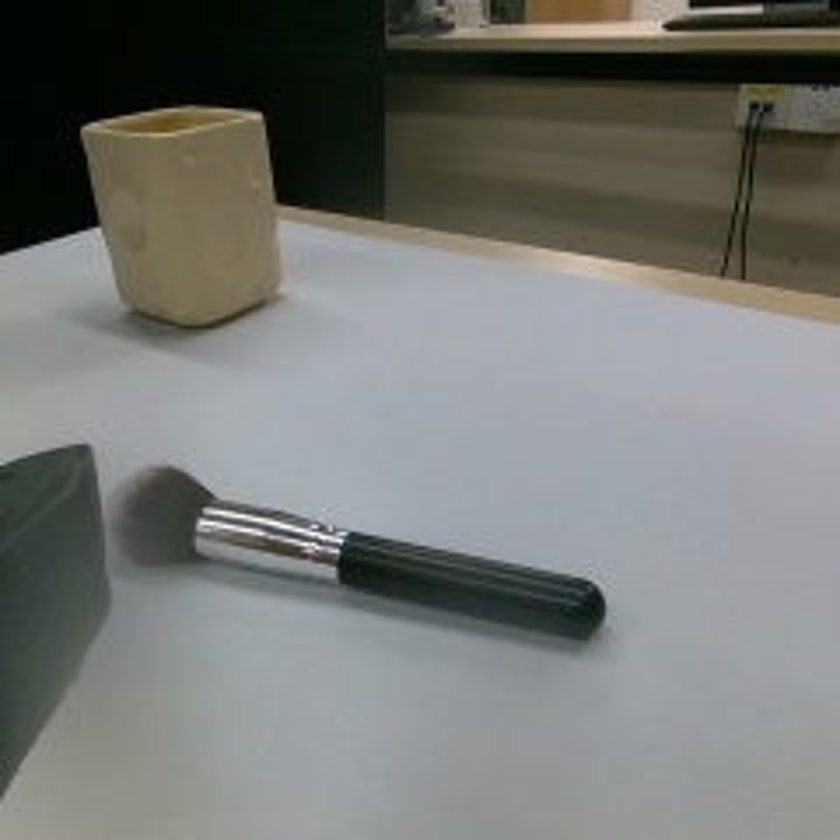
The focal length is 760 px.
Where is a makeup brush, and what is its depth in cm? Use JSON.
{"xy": [365, 565], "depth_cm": 23.4}
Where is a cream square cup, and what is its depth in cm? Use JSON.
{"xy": [187, 211], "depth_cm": 40.2}
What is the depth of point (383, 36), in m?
1.346
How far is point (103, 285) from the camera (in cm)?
51.9
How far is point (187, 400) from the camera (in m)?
0.362
